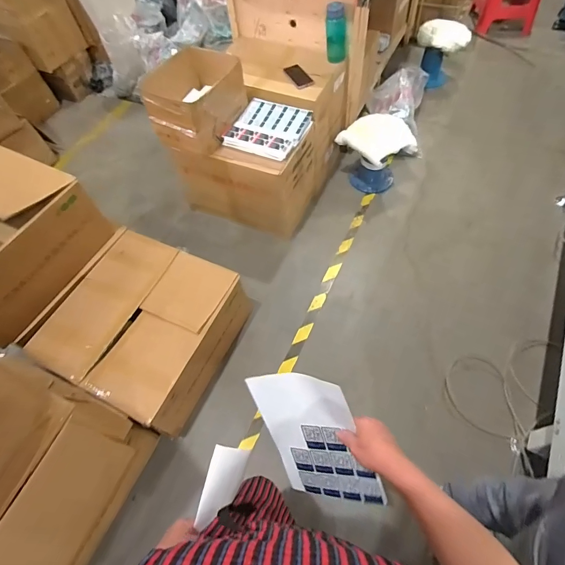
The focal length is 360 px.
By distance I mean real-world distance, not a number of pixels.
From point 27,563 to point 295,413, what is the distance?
75.9 centimetres

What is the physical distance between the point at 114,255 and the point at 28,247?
1.038ft

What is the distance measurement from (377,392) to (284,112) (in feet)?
4.100

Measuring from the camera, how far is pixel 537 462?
117.0 cm

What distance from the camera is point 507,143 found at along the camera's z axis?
2091 millimetres

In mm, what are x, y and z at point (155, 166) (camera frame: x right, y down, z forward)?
(-697, -632, 1959)

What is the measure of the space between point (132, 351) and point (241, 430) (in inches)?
19.90

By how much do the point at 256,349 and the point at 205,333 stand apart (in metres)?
0.328

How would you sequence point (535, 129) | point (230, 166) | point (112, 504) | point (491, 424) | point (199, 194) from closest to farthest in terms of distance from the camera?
point (112, 504) → point (491, 424) → point (230, 166) → point (199, 194) → point (535, 129)

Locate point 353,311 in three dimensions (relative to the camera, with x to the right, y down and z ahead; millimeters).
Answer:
(305, 127, 1546)

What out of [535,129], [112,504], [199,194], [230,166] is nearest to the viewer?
[112,504]

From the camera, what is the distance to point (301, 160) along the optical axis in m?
1.561

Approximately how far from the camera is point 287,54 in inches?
70.36

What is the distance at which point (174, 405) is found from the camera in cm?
119.8

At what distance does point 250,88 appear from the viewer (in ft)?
5.294

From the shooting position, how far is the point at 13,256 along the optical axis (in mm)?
1150

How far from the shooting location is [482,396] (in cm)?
131.1

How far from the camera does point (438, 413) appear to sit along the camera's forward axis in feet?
4.346

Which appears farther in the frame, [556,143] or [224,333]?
[556,143]

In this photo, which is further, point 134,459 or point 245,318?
point 245,318

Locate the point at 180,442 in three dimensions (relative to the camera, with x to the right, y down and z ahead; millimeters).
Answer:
(-379, 597, 1350)

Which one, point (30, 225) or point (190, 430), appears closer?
point (30, 225)

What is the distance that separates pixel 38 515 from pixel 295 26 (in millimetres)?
2041
